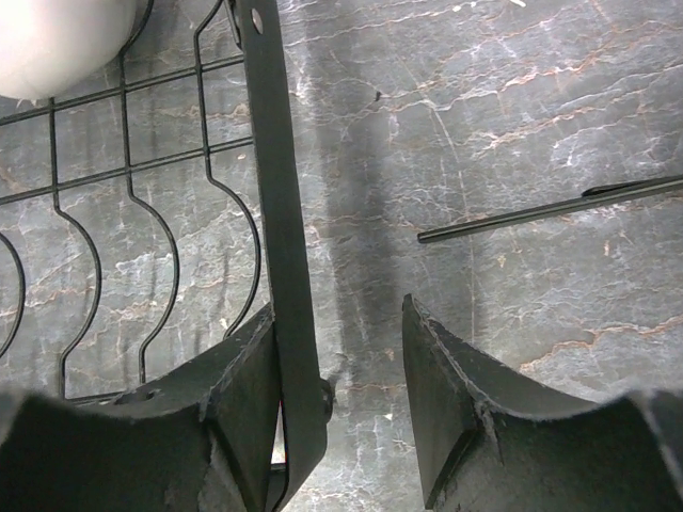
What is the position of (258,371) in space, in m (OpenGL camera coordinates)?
(-0.017, -0.024, -0.096)

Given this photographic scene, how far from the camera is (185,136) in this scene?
216 millimetres

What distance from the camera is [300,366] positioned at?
0.14 meters

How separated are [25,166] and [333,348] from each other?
18.1 centimetres

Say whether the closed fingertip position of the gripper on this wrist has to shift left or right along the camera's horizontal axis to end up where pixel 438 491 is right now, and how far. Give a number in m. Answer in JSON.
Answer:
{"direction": "right", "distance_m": 0.017}

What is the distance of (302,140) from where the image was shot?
0.20 m

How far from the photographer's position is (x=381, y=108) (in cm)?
20.0

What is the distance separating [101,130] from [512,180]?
0.19 meters

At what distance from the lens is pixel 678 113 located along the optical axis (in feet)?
0.58

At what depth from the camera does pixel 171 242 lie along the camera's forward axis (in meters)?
0.21

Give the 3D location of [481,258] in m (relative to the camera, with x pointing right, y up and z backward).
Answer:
(0.056, -0.001, -0.183)

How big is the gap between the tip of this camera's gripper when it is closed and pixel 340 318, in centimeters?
4.2

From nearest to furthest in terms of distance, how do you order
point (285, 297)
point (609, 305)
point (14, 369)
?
point (285, 297), point (609, 305), point (14, 369)

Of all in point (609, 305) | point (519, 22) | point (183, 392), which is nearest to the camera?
point (183, 392)

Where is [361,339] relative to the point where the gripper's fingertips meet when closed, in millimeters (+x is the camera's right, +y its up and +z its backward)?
(7, -17, -38)

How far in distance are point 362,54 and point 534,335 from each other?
13.9cm

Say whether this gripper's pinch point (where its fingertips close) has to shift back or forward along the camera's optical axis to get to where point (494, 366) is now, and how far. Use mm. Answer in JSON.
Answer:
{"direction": "back", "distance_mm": 58}

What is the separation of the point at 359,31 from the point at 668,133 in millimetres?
134

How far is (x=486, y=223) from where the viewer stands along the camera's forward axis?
6.69 inches

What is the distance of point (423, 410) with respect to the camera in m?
0.10

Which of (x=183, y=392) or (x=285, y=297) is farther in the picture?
(x=285, y=297)

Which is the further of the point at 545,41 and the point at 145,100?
the point at 145,100

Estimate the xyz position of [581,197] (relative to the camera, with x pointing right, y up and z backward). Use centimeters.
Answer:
(9.3, 2.3, -17.7)

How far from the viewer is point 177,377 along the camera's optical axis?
0.281ft

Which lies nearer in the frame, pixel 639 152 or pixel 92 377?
pixel 639 152

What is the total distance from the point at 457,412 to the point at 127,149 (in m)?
0.21

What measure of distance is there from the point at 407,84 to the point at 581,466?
0.18m
